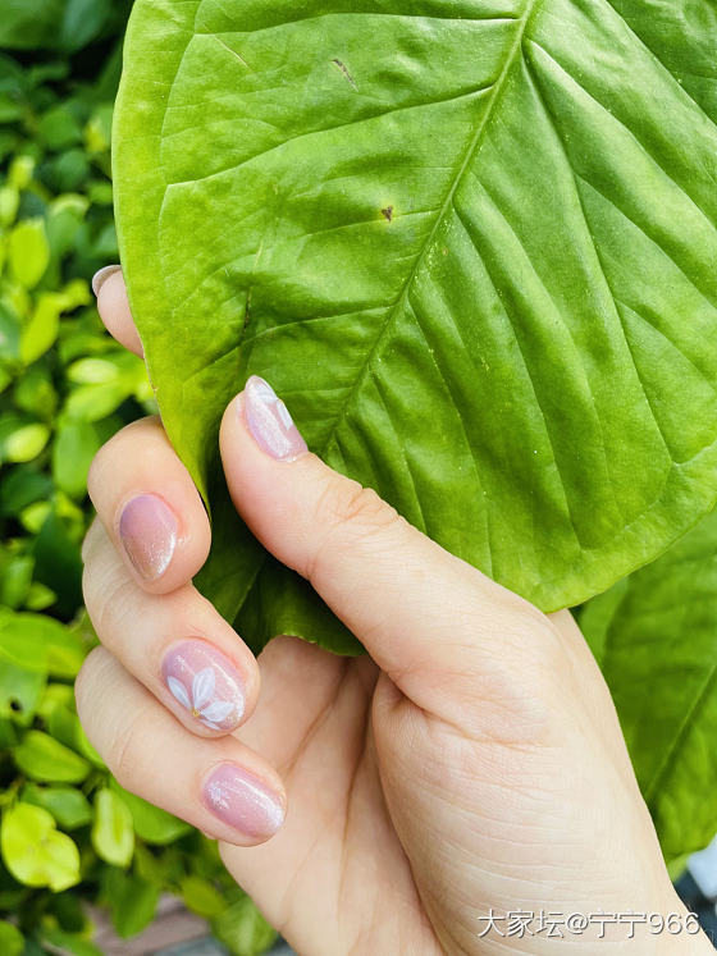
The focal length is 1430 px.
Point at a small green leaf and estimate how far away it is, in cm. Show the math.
Position in the image: (113, 829)
Edges: (106, 788), (118, 865)
Apparent size = √((118 − 106)² + (865 − 788)²) = 78 px
Physical size ≈ 2.4 cm
Depth = focal length × physical size ÷ apparent size = 1430 × 2.4 ÷ 78 = 44.0 cm
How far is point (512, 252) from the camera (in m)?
0.29
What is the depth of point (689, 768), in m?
0.37
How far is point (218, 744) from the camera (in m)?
0.35
